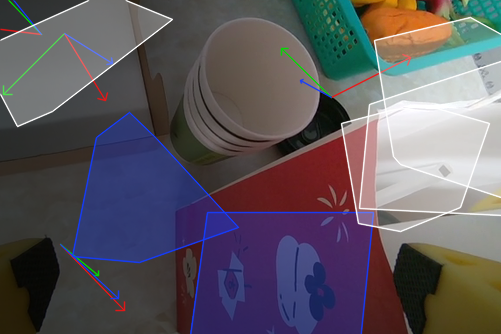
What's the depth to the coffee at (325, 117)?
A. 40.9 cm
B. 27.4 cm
A
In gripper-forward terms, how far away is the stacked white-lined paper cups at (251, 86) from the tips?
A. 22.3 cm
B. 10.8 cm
A
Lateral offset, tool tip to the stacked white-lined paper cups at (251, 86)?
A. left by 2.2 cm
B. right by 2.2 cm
B
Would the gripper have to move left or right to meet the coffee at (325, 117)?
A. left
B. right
B
